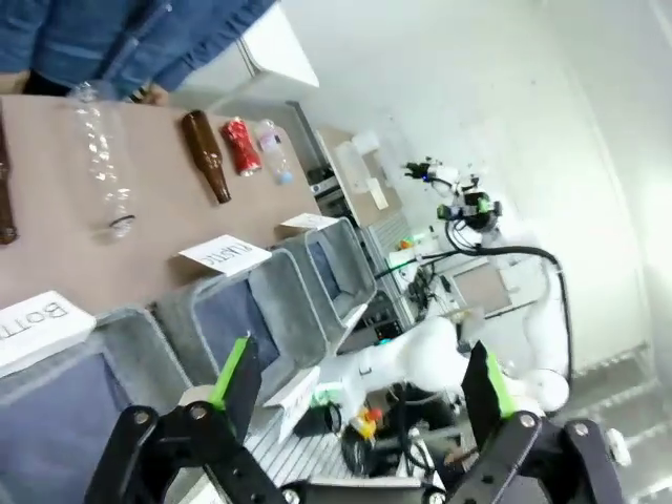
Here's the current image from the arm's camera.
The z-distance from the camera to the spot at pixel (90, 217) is 454 mm.
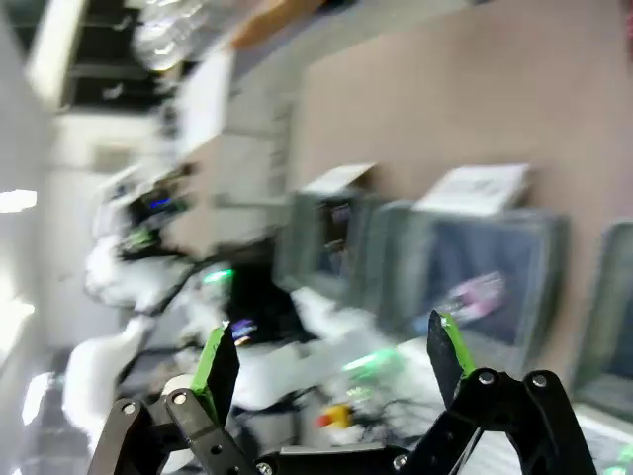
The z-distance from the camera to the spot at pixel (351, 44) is 2211 mm.
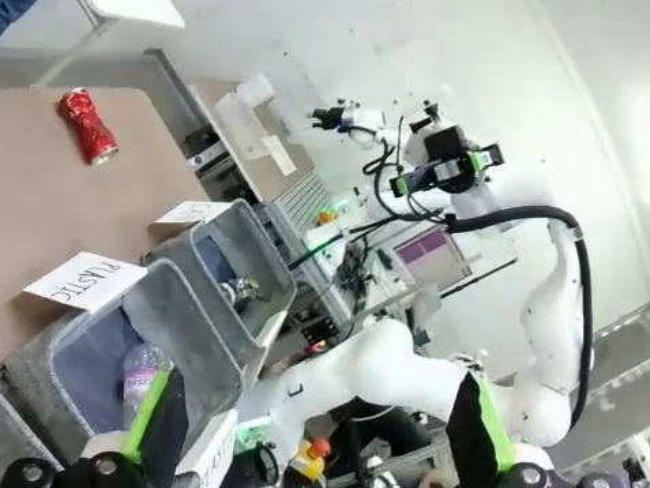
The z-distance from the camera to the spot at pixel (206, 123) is 3534 mm.
